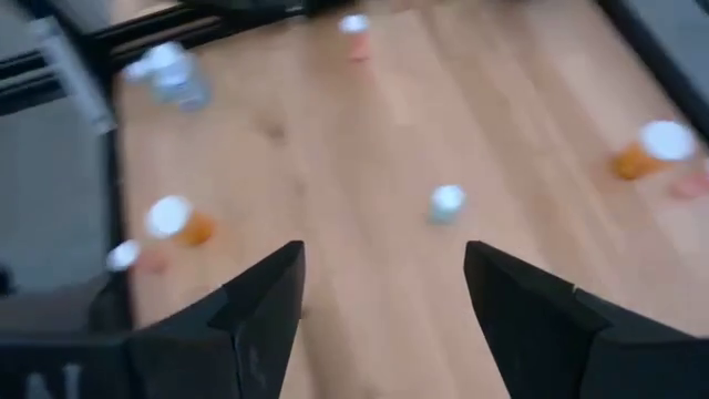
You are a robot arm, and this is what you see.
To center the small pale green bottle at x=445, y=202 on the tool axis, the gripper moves 83 millimetres right and 79 millimetres down.
